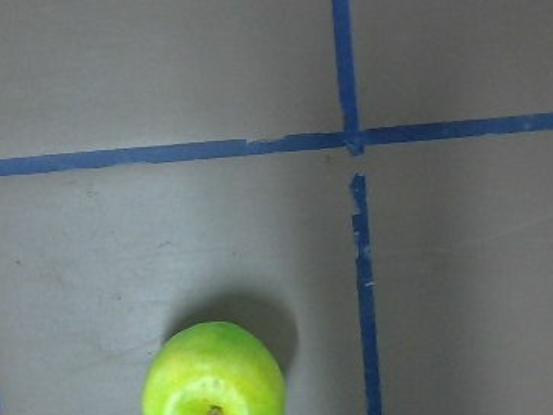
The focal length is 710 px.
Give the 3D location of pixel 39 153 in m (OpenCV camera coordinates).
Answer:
(-0.138, -0.031, 0.417)

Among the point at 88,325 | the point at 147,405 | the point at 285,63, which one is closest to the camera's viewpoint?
the point at 147,405

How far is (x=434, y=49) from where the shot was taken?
41.1 centimetres

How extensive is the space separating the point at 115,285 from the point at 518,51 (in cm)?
27.6

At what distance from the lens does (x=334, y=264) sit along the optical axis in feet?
1.422

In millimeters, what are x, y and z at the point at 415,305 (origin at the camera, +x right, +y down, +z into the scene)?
(87, 61, 440)

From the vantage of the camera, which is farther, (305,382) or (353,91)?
(305,382)

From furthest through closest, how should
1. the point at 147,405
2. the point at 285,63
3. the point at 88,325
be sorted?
the point at 88,325 > the point at 285,63 > the point at 147,405

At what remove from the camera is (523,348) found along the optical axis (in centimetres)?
44.6

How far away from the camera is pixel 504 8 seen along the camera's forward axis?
407mm

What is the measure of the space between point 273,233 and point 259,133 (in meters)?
0.060

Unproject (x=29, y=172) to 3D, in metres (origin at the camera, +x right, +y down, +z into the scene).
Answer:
(-0.144, -0.021, 0.419)

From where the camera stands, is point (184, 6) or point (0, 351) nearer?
point (184, 6)

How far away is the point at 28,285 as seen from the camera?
0.432 metres

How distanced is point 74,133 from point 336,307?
0.617 ft

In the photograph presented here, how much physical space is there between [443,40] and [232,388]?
229 mm

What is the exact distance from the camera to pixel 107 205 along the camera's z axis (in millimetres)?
424

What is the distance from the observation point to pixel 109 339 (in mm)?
440

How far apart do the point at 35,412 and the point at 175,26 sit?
255mm

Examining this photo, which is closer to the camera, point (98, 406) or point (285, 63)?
point (285, 63)

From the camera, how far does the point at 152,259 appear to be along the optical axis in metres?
0.431

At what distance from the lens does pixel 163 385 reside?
0.379m

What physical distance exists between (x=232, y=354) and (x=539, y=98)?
0.231 meters
